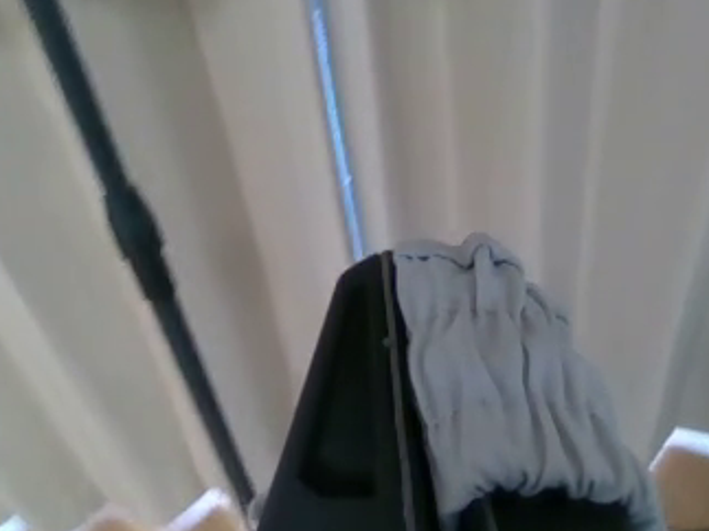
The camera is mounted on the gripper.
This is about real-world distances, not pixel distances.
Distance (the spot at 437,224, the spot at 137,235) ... 42.5 centimeters
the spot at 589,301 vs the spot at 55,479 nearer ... The spot at 589,301
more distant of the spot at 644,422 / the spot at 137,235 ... The spot at 644,422
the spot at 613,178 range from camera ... 81.9 centimeters
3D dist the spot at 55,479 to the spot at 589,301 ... 89.2 centimeters
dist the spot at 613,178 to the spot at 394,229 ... 25.8 centimeters
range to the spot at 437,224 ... 84.7 centimeters
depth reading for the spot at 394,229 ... 80.3 centimeters
